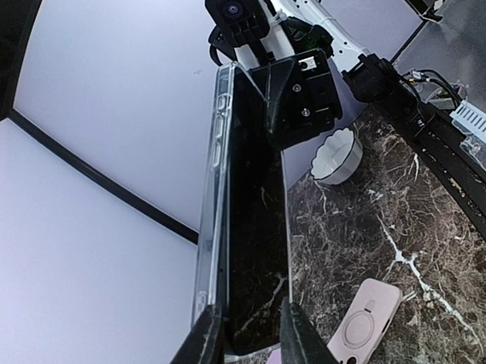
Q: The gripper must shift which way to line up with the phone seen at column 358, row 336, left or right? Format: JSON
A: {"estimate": "right"}
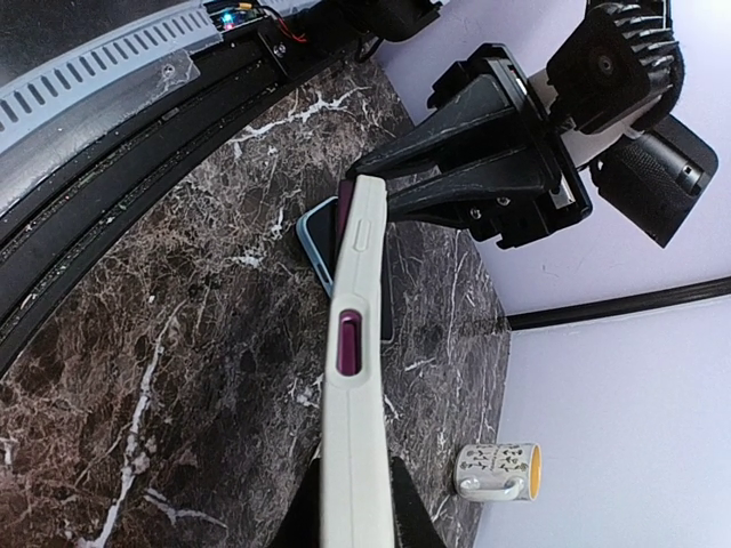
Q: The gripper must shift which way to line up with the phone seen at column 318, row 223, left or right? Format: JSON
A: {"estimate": "left"}
